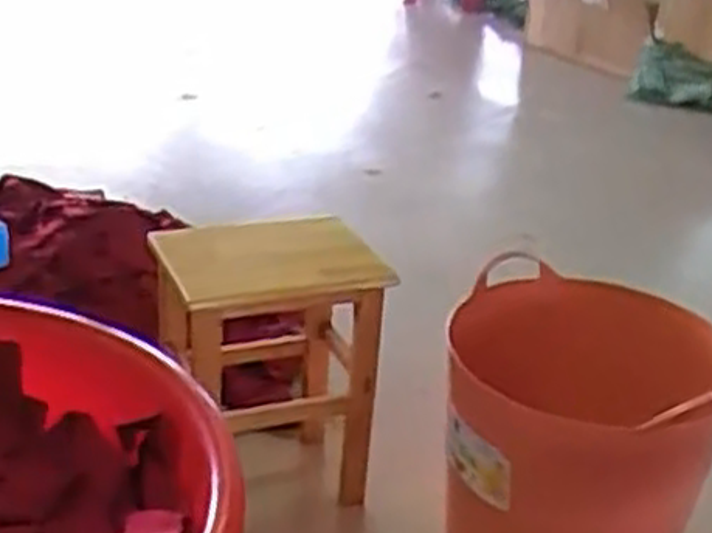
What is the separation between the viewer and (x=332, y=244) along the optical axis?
1.575m

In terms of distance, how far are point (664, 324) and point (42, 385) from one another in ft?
2.706

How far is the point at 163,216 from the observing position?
220.6 cm

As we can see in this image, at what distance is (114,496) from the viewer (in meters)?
0.883

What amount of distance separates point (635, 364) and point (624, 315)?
68 mm

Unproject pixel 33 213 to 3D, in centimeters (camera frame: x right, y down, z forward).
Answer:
(-62.7, -10.3, 214.5)

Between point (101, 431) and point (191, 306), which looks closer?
point (101, 431)

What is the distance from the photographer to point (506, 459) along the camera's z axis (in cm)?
153.0

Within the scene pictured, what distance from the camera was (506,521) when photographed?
151.2 cm

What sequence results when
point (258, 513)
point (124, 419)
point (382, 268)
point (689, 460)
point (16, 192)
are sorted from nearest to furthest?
point (124, 419), point (689, 460), point (382, 268), point (258, 513), point (16, 192)

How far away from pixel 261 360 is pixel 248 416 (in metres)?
0.171

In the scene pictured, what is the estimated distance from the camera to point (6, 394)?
94.0 centimetres

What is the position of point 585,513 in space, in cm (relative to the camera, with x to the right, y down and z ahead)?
(30.3, 32.6, 143.4)

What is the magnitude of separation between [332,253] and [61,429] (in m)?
0.678

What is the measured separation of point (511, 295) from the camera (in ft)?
5.305

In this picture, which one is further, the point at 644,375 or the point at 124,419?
the point at 644,375

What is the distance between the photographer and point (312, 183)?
2.931m

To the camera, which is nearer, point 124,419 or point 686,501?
point 124,419

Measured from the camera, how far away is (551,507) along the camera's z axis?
1464mm

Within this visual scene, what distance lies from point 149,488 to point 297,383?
3.737 feet

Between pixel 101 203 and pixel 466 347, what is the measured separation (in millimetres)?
897

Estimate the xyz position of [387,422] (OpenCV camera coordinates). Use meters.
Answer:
(0.055, 0.274, 1.920)

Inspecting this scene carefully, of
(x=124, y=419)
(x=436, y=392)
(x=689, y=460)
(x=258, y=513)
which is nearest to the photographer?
(x=124, y=419)
